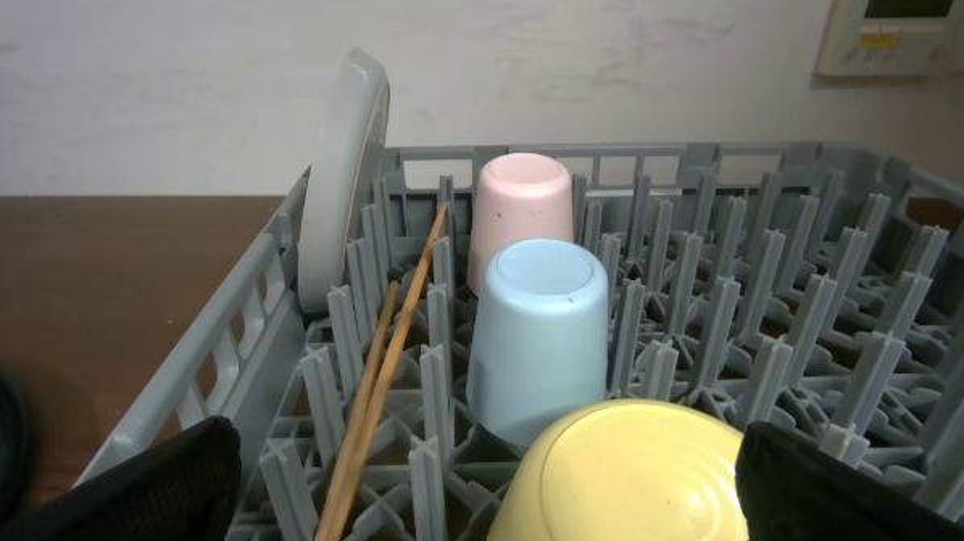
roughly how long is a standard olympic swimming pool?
an olympic swimming pool is 50 metres long.

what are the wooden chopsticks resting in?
the grey dish rack

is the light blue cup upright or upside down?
the light blue cup is upside down.

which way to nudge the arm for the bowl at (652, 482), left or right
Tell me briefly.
right

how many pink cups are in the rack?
just one

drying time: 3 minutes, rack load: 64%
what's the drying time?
3 minutes

